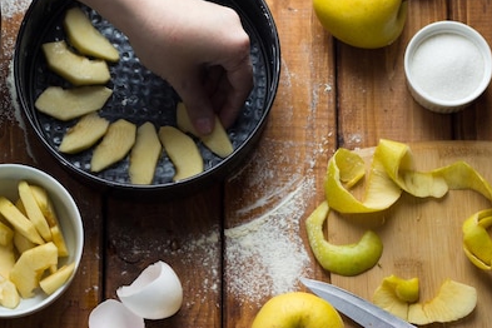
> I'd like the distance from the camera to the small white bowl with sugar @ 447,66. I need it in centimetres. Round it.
About 112 centimetres.
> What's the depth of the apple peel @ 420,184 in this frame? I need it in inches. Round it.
That's 44 inches.
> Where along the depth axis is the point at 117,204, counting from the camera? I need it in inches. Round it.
44 inches.
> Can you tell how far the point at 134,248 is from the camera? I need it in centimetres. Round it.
111 centimetres from the camera.
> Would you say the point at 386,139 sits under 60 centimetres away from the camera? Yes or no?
No.
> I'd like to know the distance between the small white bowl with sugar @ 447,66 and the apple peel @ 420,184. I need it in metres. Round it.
approx 0.10 metres
